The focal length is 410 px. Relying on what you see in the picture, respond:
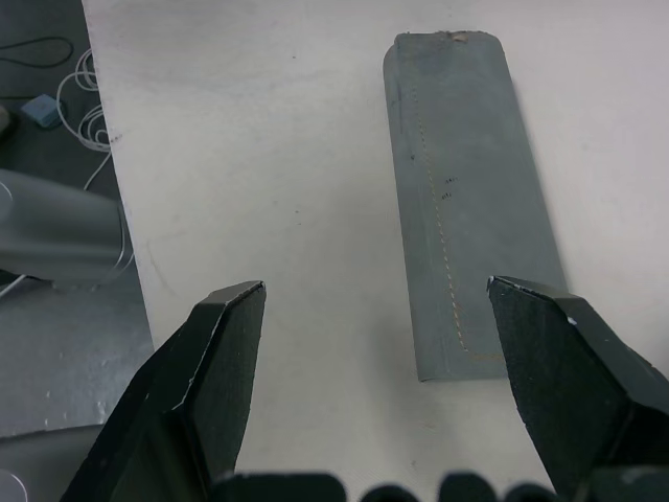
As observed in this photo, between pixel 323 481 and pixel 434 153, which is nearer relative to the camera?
pixel 323 481

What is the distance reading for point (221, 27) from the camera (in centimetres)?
21.0

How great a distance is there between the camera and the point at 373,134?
19.0 cm

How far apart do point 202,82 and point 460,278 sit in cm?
15.1

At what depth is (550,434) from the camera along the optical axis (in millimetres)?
76

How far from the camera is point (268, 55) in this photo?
0.206m

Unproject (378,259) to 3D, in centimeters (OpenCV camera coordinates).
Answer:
(2.0, 0.3, 16.8)

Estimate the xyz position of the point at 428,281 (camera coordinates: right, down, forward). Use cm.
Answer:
(3.8, 1.2, 16.0)

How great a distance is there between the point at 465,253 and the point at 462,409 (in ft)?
0.190

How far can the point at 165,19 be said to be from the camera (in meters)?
0.209

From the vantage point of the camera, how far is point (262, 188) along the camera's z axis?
18.0 centimetres

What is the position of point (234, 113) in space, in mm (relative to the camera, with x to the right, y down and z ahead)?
(-45, -65, 193)

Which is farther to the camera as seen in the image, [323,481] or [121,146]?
[121,146]

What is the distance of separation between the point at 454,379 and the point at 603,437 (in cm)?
8.4

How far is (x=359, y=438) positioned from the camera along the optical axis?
142 mm

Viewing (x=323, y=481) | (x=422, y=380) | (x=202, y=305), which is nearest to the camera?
(x=323, y=481)

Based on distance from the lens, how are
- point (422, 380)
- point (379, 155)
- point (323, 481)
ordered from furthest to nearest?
point (379, 155)
point (422, 380)
point (323, 481)

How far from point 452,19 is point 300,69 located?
0.090 meters

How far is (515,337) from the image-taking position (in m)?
0.090

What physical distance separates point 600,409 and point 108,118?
0.209 meters

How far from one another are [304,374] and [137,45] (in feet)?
0.591

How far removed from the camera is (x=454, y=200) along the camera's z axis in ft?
0.558
